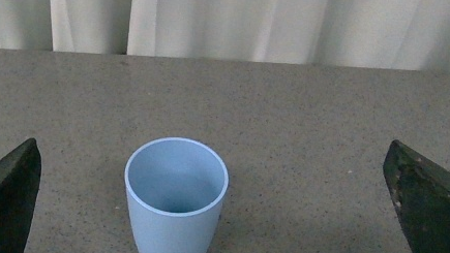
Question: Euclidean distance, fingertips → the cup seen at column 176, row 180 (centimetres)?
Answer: 27.6 cm

